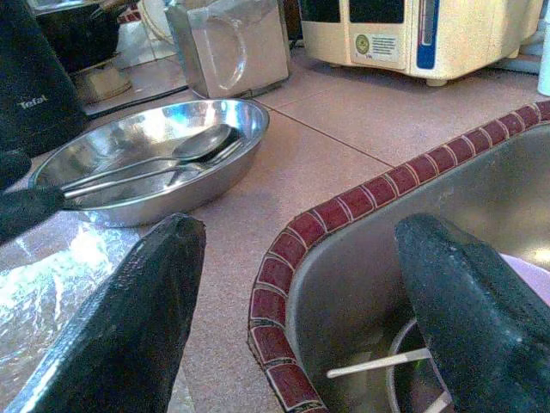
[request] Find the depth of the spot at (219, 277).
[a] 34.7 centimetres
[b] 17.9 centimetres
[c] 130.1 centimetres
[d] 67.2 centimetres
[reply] b
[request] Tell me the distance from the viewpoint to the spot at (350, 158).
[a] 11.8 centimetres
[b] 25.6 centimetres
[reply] b
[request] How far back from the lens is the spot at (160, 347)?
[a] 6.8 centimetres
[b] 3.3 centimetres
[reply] a
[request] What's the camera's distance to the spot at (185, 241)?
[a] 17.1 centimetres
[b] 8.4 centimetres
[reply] b
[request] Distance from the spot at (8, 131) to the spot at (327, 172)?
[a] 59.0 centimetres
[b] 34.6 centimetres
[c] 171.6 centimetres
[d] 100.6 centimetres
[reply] b
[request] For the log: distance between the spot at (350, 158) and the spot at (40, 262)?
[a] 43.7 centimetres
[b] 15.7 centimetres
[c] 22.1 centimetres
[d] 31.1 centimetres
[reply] c
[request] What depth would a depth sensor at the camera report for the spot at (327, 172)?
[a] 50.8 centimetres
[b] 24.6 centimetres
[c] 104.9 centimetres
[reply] b
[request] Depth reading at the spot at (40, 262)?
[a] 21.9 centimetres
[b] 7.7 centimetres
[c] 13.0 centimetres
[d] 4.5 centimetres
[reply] a
